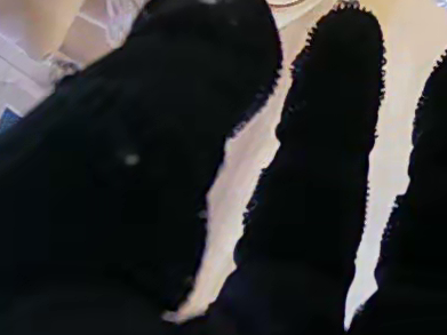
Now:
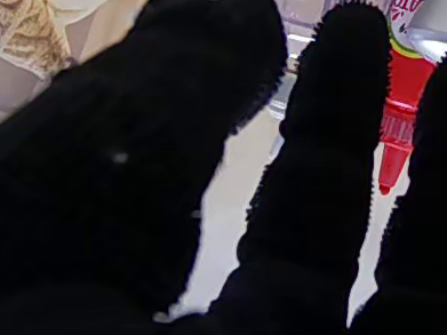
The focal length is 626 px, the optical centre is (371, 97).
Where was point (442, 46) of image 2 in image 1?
out of view
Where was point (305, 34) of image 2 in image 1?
out of view
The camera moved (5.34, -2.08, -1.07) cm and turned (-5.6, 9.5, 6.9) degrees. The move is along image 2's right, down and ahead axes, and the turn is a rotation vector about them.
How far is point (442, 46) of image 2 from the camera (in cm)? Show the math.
In image 1: out of view, so can't triangulate
Depth ≈ 21.8 cm
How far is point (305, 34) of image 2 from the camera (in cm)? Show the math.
In image 1: out of view, so can't triangulate
Depth ≈ 21.5 cm
